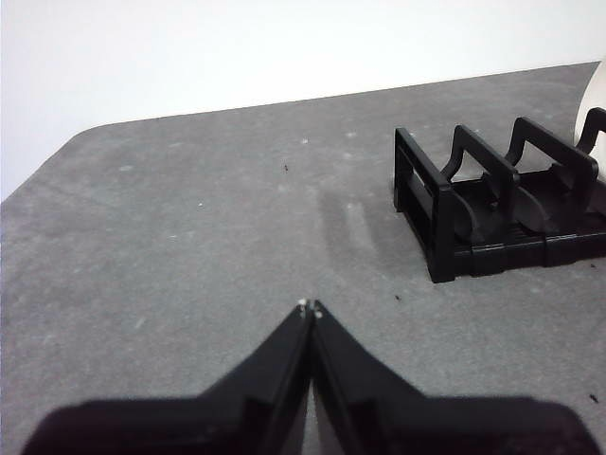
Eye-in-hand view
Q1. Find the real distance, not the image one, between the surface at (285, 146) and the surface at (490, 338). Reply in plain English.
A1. About 399 millimetres.

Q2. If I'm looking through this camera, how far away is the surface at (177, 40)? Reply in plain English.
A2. The depth is 719 millimetres.

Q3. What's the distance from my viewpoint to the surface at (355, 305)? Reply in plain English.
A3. I'd estimate 309 millimetres.

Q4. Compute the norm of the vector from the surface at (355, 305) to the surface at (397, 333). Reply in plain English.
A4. roughly 38 millimetres

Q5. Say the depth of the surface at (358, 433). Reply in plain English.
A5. The surface at (358, 433) sits about 68 millimetres away.

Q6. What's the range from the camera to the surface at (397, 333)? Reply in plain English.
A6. 283 millimetres or so.

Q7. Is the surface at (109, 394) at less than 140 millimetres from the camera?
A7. no

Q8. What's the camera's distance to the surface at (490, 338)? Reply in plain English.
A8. Depth: 271 millimetres.

